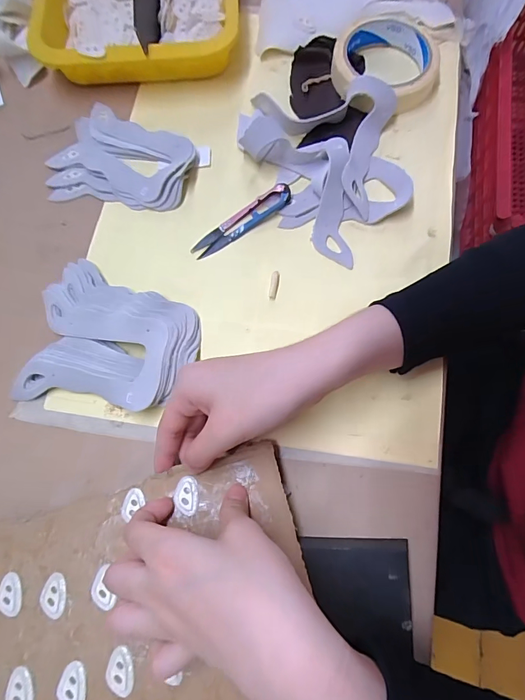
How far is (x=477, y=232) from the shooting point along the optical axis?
70.3cm

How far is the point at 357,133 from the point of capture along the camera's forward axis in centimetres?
35.9

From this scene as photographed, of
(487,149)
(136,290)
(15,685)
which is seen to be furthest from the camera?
(487,149)

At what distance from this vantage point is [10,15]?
442 millimetres

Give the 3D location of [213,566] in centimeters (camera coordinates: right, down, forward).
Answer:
(-2.4, 11.0, 19.2)

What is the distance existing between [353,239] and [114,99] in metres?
0.287

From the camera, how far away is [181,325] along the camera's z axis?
0.327 meters

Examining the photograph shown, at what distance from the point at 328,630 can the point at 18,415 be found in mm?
284

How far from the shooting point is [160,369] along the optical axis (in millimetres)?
308

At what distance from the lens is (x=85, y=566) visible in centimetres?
26.2

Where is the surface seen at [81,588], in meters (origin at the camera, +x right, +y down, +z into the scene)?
(-0.119, 0.160, 0.257)

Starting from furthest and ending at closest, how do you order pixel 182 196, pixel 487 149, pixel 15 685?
pixel 487 149 → pixel 182 196 → pixel 15 685

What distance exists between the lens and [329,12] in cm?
41.6

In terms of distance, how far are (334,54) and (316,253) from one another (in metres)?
0.201

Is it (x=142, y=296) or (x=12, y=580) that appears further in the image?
(x=142, y=296)

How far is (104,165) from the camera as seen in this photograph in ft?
1.261

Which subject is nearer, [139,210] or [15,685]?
[15,685]

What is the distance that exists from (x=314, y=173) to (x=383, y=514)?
11.69 inches

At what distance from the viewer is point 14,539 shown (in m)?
0.271

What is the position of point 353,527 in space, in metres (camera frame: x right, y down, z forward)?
(0.068, 0.133, 0.279)

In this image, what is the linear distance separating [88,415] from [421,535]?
27.4cm

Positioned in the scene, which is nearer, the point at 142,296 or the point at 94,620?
the point at 94,620

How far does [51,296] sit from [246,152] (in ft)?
0.715
